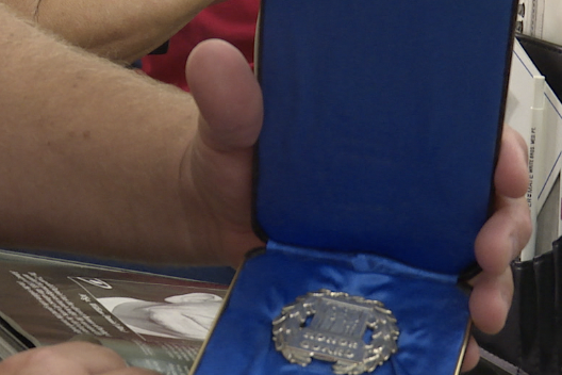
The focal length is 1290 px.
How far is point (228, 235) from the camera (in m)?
0.61
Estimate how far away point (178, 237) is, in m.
0.62
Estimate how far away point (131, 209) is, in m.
0.62
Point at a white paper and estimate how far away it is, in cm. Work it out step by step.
Pixel: (524, 118)
Endpoints: (519, 44), (531, 256)
Apparent span = √((531 - 519)² + (256 - 44)²) = 212 px
True span ≈ 10.9 cm
Depth = focal length × true span / apparent span = 1290 × 10.9 / 212 = 66.3 cm
